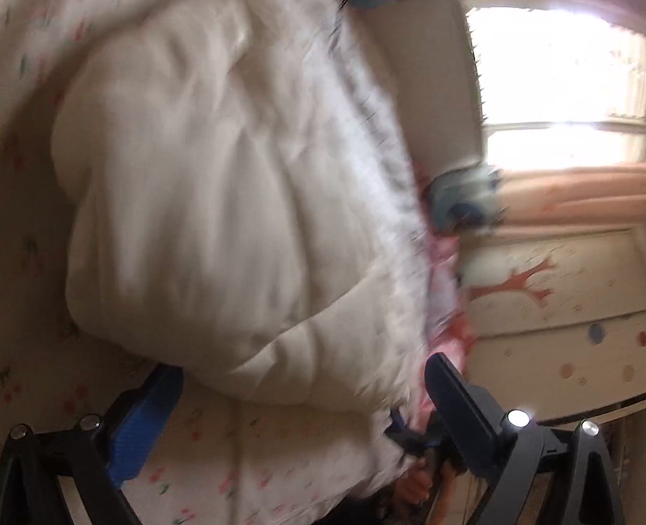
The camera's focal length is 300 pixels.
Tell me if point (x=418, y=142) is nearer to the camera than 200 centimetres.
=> yes
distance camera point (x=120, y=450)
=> 5.7 centimetres
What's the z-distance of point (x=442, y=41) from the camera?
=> 79.1 centimetres
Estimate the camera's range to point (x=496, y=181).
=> 123.2 centimetres
